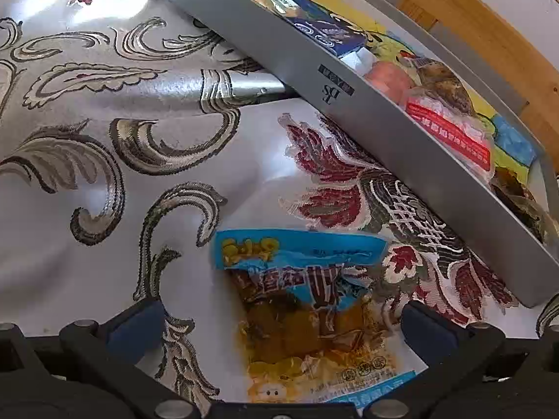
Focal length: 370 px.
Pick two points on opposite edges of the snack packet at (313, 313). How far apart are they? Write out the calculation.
Physical size ≈ 6.0 cm
Edges: (237, 330), (373, 301)
Size in pixels = √((373 - 237)² + (330 - 301)²) = 139 px
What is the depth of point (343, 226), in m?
0.17
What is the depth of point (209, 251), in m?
0.16
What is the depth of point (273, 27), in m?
0.20
